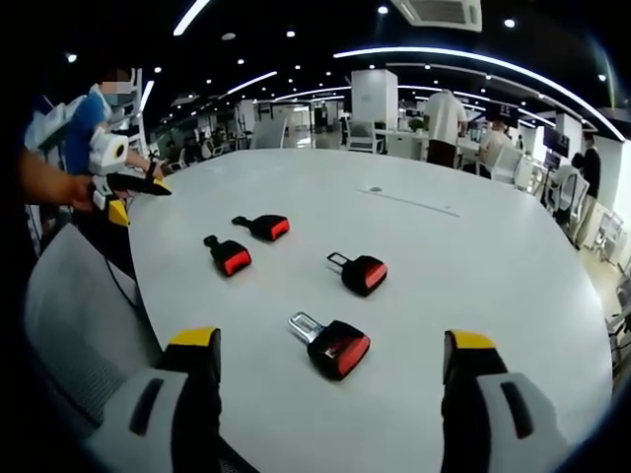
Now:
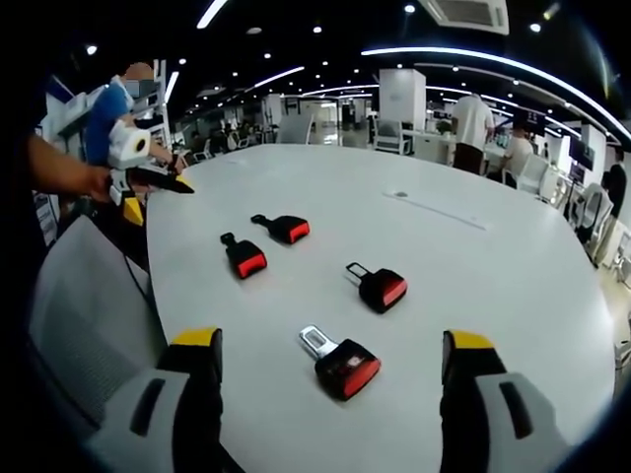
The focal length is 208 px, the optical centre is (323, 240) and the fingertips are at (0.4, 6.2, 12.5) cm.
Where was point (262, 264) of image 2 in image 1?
[247, 261]
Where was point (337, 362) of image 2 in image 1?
[328, 343]
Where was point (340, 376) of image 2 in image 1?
[332, 356]
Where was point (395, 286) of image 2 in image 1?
[376, 269]
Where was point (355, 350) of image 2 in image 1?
[344, 330]
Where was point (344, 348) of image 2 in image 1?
[333, 329]
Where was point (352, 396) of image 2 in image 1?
[346, 374]
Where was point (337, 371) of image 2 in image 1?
[329, 351]
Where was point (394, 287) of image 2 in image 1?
[375, 270]
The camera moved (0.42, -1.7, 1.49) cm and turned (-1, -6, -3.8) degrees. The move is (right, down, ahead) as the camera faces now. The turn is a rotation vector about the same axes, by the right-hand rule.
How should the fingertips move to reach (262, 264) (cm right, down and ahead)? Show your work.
Same point in image 1: (247, 261)
Lens distortion: too large to triangulate
Depth by eye ≈ 30.6 cm
Right of the camera ≈ -9.3 cm
Down from the camera ≈ 3.7 cm
From the fingertips = (right, down, depth) - fingertips = (-9.3, 3.7, 30.6) - (0.4, 6.2, 12.5) = (-9.7, -2.5, 18.1) cm
Is that point where the fingertips would close? no
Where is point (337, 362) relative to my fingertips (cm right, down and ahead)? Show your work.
Same point in image 1: (328, 343)
Lens distortion: too large to triangulate
Depth by eye ≈ 16.3 cm
Right of the camera ≈ 1.2 cm
Down from the camera ≈ 10.9 cm
From the fingertips = (right, down, depth) - fingertips = (1.2, 10.9, 16.3) - (0.4, 6.2, 12.5) = (0.8, 4.7, 3.8) cm
Is that point where the fingertips would close? no
